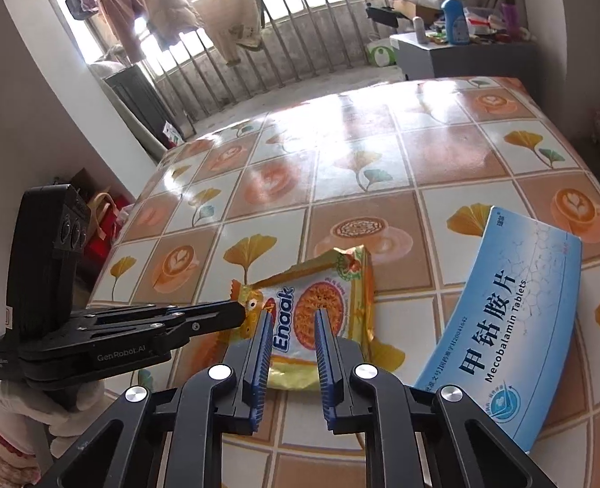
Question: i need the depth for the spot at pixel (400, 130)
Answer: 28.2 centimeters.

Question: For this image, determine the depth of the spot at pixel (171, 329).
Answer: 12.9 centimeters.

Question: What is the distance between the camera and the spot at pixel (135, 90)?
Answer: 134.1 centimeters.

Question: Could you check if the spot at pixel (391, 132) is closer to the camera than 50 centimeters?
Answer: Yes.

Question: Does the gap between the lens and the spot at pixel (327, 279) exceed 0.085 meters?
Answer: Yes.

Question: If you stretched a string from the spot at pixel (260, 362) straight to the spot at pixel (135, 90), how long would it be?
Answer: 191.9 centimeters.

